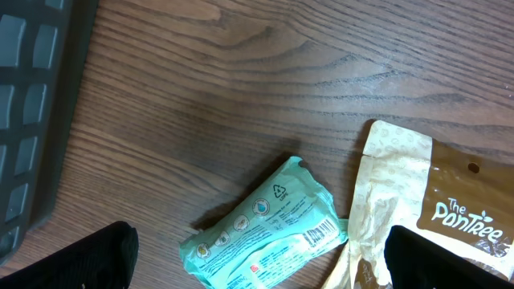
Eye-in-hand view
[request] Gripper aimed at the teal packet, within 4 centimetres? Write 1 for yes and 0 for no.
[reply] 0
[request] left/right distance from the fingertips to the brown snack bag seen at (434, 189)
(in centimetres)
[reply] 12 to the right
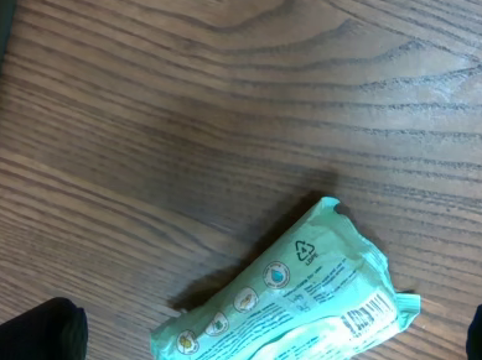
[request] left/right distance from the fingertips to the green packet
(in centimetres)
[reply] 2 to the right
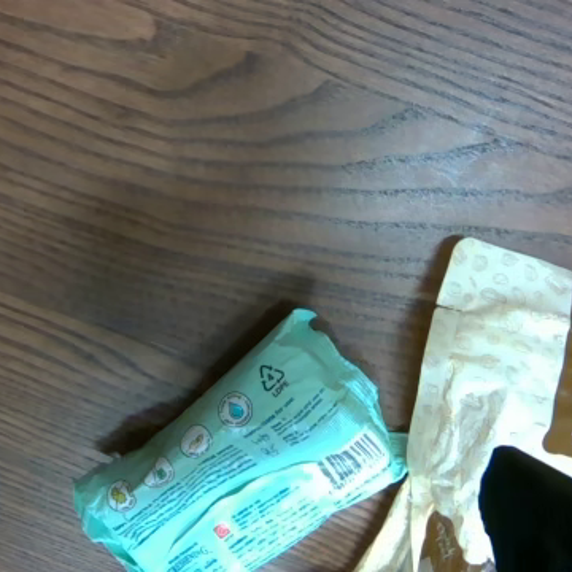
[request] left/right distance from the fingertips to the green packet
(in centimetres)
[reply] 2 to the right
